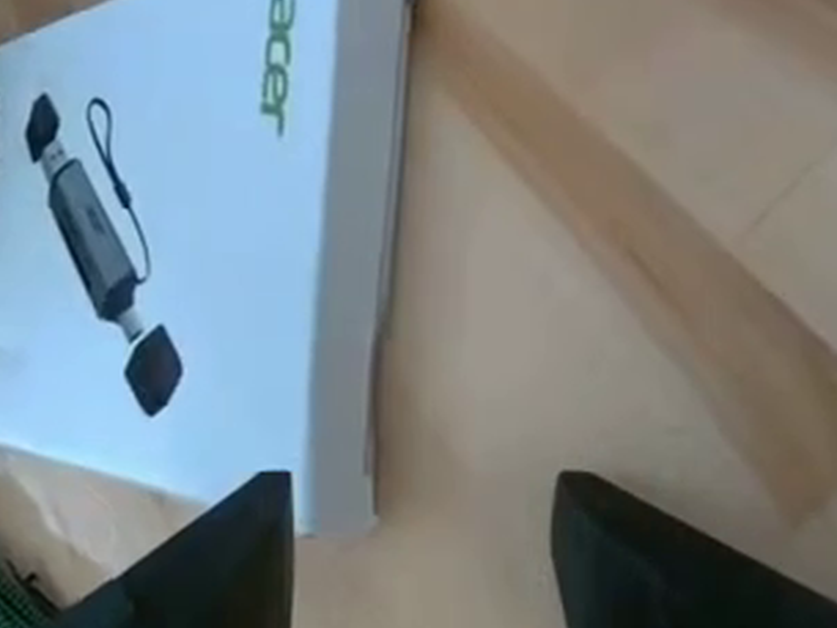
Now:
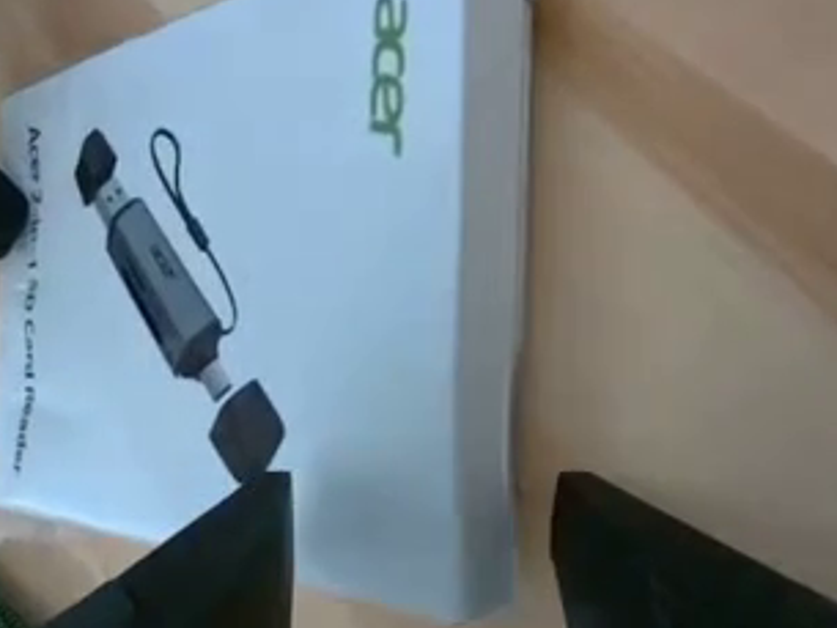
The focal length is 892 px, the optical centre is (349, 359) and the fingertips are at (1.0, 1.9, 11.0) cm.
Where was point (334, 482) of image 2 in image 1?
[221, 414]
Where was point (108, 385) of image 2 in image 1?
[44, 325]
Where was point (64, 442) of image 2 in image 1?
[11, 378]
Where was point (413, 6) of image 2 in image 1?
[299, 5]
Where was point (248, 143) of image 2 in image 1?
[165, 113]
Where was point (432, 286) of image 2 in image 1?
[301, 247]
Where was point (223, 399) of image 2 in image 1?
[136, 340]
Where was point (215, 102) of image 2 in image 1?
[142, 77]
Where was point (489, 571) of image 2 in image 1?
[342, 495]
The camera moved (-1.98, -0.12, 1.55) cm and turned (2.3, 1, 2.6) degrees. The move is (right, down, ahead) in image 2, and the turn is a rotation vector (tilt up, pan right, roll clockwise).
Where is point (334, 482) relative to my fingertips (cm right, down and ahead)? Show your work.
In image 1: (221, 414)
Lens distortion: small
With the camera's turn undone = (221, 414) rotated by (-2.3, -1, -2.6) degrees = (208, 456)
Parallax in x = 208 - 334 = -126 px
Pixels from centre = 208 - 349 = -141 px
Depth = (focal length × move right - pixels from centre × move ahead) / parallax = (892 × (-1.98) - (-141) × 1.55) / (-126) = (-1766.16 - (-218.55)) / (-126) = -1547.61 / (-126) = 12.3 cm
Right of the camera = (x - centre x) × depth / focal length = (334 - 349) × 12.3 / 892 = -0.2 cm
Down from the camera = (y - centre y) × depth / focal length = (482 - 359) × 12.3 / 892 = 1.7 cm
From the fingertips = (right, down, depth) - fingertips = (-0.2, 1.7, 12.3) - (1.0, 1.9, 11.0) = (-1.2, -0.2, 1.3) cm
Between the fingers? maybe
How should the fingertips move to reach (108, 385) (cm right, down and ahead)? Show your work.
In image 1: (44, 325)
Lens distortion: small
With the camera's turn undone = (44, 325) rotated by (-2.3, -1, -2.6) degrees = (26, 375)
Parallax in x = 26 - 108 = -82 px
Pixels from centre = 26 - 349 = -323 px
Depth = (focal length × move right - pixels from centre × move ahead) / parallax = (892 × (-1.98) - (-323) × 1.55) / (-82) = (-1766.16 - (-500.65)) / (-82) = -1265.51 / (-82) = 15.4 cm
Right of the camera = (x - centre x) × depth / focal length = (108 - 349) × 15.4 / 892 = -4.2 cm
Down from the camera = (y - centre y) × depth / focal length = (385 - 359) × 15.4 / 892 = 0.4 cm
From the fingertips = (right, down, depth) - fingertips = (-4.2, 0.4, 15.4) - (1.0, 1.9, 11.0) = (-5.2, -1.5, 4.4) cm
Between the fingers? no
